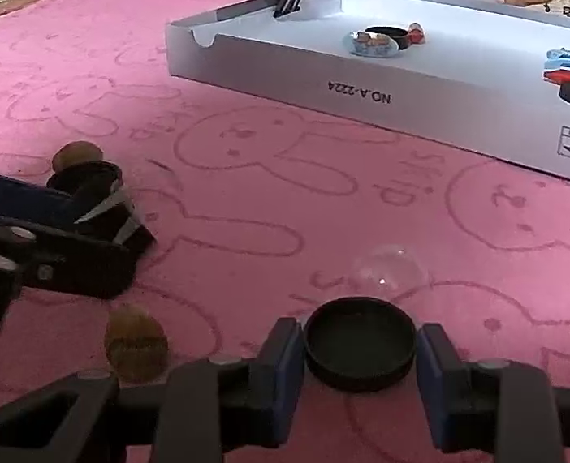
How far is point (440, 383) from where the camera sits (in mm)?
104

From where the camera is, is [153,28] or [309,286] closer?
[309,286]

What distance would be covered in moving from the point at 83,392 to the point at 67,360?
102 millimetres

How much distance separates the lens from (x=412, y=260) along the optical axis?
21.8 cm

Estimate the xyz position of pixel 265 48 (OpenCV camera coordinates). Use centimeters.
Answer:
(-1.3, -10.4, 33.4)

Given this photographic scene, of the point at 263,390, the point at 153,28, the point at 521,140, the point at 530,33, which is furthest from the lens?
the point at 153,28

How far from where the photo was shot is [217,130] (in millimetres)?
315

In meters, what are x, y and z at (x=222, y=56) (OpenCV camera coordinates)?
(-0.039, -0.105, 0.355)

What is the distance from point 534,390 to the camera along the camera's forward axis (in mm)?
83

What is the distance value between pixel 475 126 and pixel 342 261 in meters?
0.113

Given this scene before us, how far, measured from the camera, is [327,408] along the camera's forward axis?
0.160 meters

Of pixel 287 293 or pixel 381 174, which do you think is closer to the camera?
pixel 287 293

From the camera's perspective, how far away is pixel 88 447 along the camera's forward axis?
7.3 centimetres

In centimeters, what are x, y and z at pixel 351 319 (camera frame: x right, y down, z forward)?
(1.8, 2.5, 16.8)

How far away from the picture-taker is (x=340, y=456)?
0.148 metres

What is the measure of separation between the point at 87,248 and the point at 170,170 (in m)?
0.099

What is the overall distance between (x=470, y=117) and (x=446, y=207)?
2.35 inches

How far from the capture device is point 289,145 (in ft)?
0.978

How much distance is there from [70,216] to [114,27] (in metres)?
0.356

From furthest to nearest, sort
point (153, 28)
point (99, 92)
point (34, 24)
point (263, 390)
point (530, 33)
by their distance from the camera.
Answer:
point (34, 24), point (153, 28), point (530, 33), point (99, 92), point (263, 390)

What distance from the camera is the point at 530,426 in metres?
0.073

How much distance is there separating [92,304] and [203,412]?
0.131 meters

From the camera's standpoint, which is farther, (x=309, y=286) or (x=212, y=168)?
(x=212, y=168)
